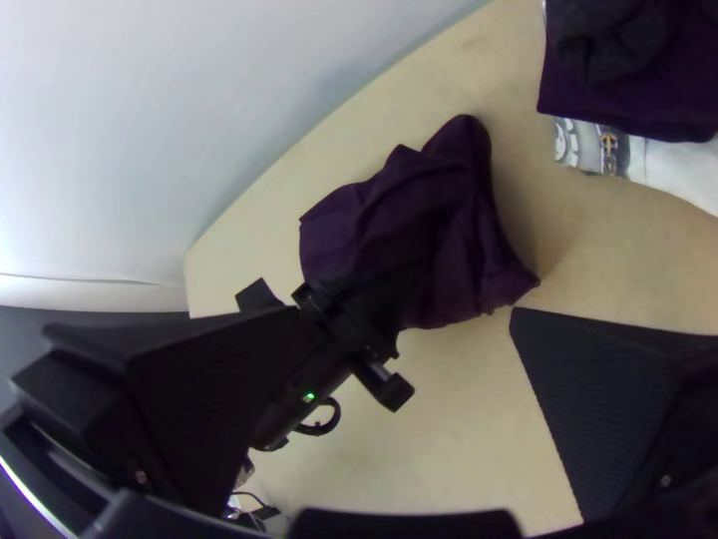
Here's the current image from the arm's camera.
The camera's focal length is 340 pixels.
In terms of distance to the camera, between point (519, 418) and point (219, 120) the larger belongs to point (219, 120).
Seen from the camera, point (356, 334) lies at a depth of 0.236 m.
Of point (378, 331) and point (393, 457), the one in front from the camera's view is point (378, 331).
